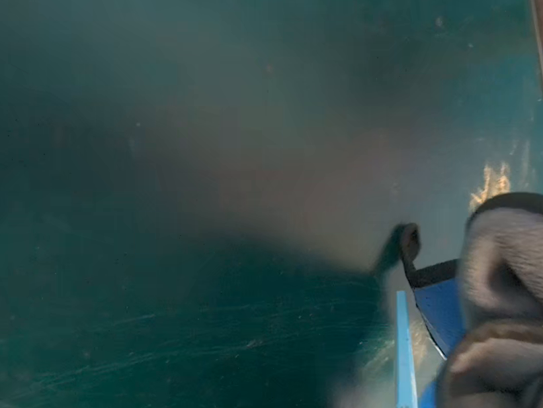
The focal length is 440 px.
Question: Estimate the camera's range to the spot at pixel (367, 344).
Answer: Maybe 25.4 cm.

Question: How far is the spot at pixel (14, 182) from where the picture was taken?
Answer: It's 16.6 cm away.

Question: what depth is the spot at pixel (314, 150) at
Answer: 23.7 cm, roughly.

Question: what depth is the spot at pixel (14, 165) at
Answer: The camera is 16.7 cm from the spot at pixel (14, 165).

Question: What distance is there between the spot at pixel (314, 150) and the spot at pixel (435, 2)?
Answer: 15.4 cm or so.

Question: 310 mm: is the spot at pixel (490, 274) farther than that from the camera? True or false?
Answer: False

